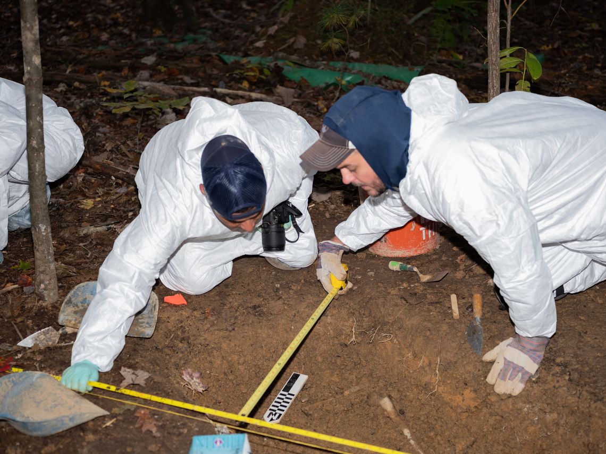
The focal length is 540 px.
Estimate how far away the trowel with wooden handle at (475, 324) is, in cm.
319.7
